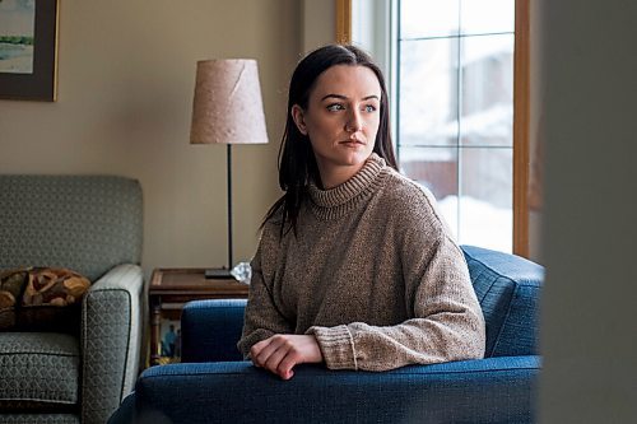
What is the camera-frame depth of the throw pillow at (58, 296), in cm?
327.3
